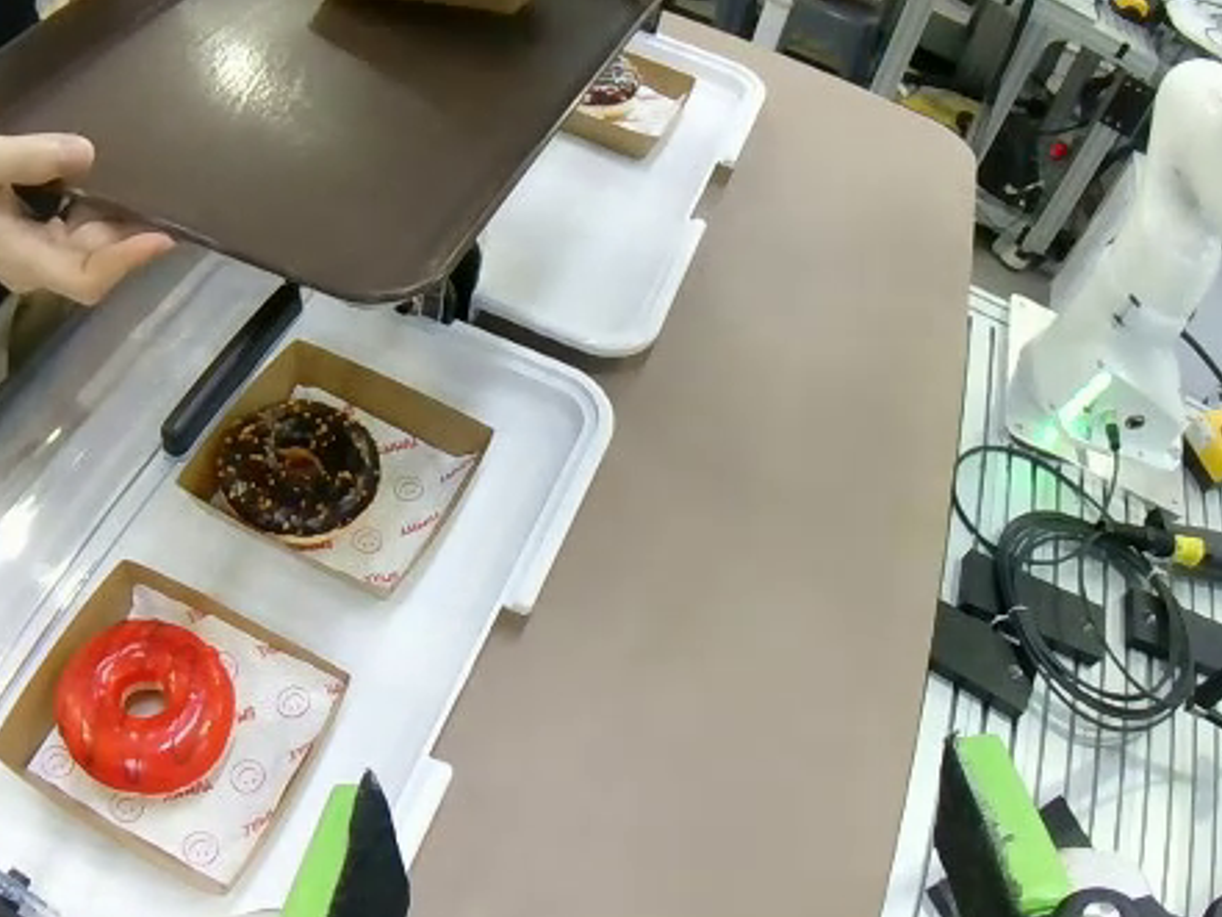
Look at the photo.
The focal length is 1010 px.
### Is the width of the chocolate donut seen at (297, 469) above 5 centimeters?
Yes.

### Say which is nearer to the lens: the white tray seen at (588, 250) or the red-glazed donut seen at (145, 754).
red-glazed donut

### Can you estimate how far the white tray seen at (588, 250) is from the red-glazed donut seen at (145, 754)? Use centimetres. A rough figure will do. Number only.
49

